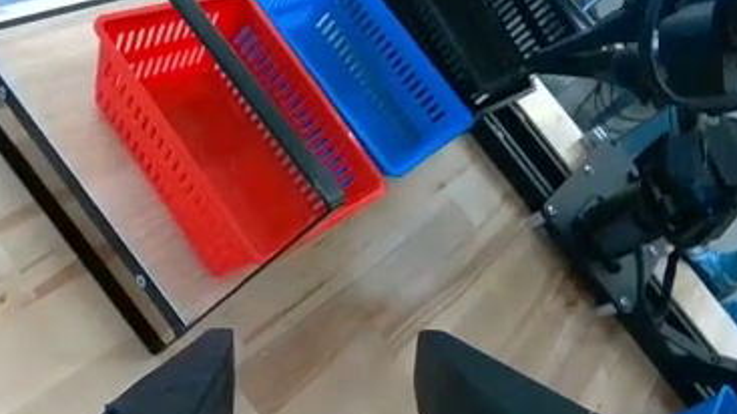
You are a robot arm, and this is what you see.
jaw alignment to the blue basket at x=386, y=89: 0.070 m to the right, then 0.001 m up
fingers to the blue basket at x=386, y=89 forward along the gripper's axis: 0.404 m
